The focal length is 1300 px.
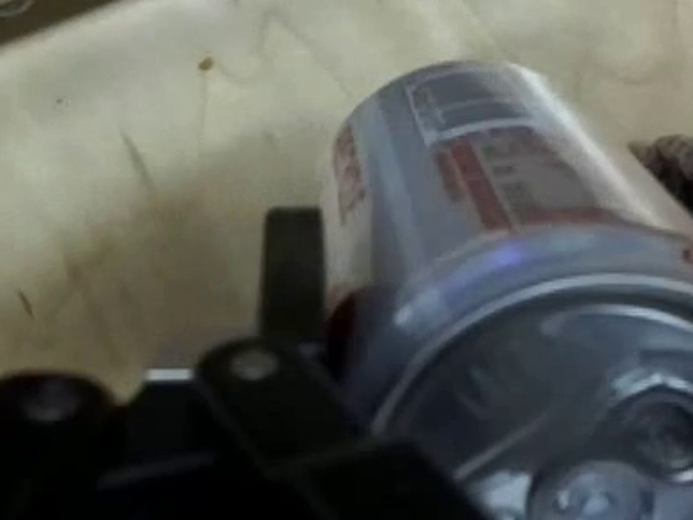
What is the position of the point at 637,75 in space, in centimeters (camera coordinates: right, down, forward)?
(6.8, -4.4, 30.4)

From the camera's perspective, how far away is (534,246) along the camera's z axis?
0.460 ft

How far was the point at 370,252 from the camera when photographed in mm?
161

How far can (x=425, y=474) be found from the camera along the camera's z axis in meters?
0.102

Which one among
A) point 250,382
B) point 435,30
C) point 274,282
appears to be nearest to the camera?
point 250,382

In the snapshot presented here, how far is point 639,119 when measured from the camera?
1.005 ft

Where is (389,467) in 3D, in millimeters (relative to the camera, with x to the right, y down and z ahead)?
(3, 16, 103)

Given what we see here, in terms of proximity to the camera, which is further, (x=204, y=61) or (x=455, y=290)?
(x=204, y=61)

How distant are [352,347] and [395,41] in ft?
0.559

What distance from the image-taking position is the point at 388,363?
14.1cm

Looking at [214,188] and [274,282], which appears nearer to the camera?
[274,282]

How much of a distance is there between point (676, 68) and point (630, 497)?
180 millimetres

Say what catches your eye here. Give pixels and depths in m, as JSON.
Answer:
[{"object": "can", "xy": [494, 170], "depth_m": 0.165}]

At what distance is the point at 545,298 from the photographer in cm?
13.7

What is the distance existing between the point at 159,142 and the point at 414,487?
0.222 meters

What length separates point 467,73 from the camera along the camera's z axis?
8.34 inches

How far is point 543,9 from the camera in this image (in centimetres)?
30.1

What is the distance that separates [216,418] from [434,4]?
7.90 inches
